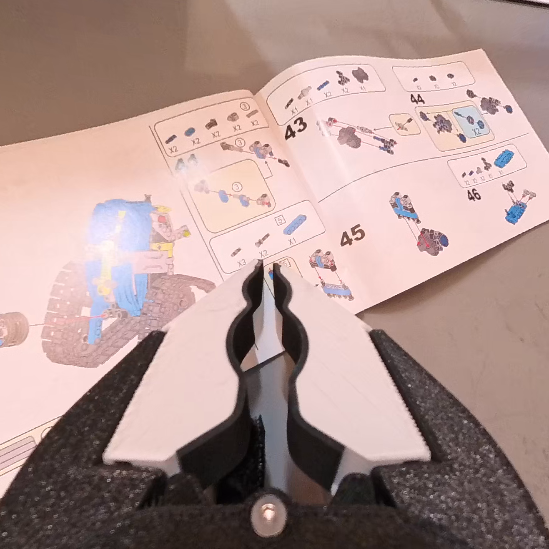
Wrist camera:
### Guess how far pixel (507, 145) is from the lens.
0.224 m

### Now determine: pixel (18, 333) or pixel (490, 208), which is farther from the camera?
pixel (490, 208)

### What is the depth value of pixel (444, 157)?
0.199 m

